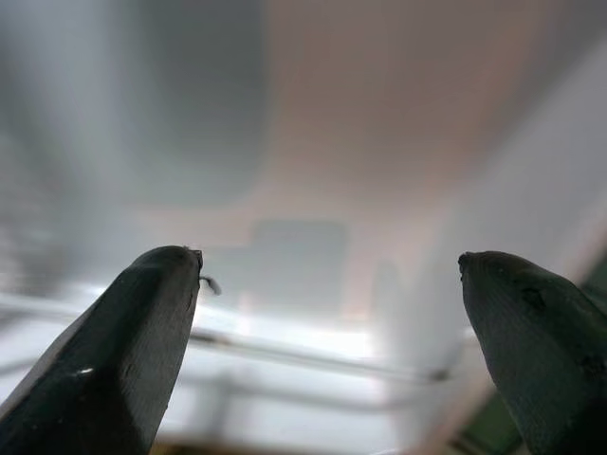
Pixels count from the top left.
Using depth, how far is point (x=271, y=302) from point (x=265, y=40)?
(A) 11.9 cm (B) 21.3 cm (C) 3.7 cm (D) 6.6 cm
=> A
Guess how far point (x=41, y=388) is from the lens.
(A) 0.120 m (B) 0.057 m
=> B
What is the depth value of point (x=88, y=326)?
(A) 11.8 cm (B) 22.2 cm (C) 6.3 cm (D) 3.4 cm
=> C
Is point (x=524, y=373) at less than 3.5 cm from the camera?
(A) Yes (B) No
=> B
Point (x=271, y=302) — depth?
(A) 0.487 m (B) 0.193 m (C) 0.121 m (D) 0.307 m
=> B
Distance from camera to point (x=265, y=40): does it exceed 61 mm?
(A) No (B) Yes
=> B
